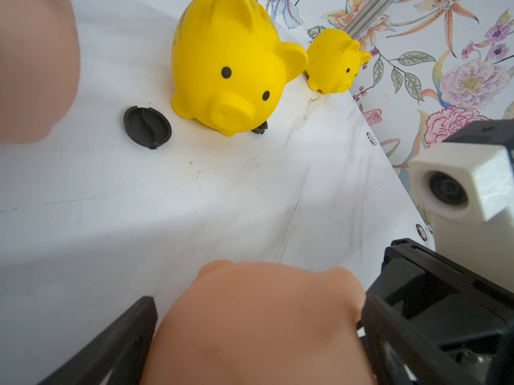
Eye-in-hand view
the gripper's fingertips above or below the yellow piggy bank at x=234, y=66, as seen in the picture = Below
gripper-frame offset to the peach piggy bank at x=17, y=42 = Left: 85 millimeters, up: 97 millimeters, forward: 27 millimeters
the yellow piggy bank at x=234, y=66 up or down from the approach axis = Up
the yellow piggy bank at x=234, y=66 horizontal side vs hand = Left
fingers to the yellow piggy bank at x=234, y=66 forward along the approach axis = 113 millimeters
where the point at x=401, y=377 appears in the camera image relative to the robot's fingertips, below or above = Below
